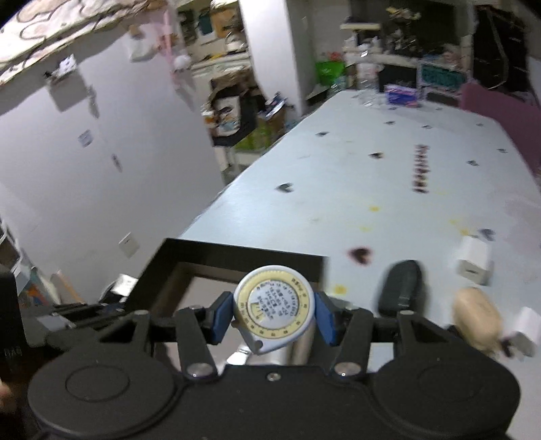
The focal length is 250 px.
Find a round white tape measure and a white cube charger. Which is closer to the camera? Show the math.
Round white tape measure: pixel (274, 310), depth ≈ 12.4 cm
White cube charger: pixel (473, 258), depth ≈ 24.5 cm
Depths: 12.4 < 24.5
Closer to the camera: round white tape measure
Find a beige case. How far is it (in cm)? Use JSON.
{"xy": [476, 320], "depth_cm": 18.4}
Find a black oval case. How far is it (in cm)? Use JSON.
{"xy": [401, 287], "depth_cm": 23.3}
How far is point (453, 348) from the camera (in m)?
0.055
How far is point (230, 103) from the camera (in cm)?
129.9
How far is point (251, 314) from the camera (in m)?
0.124
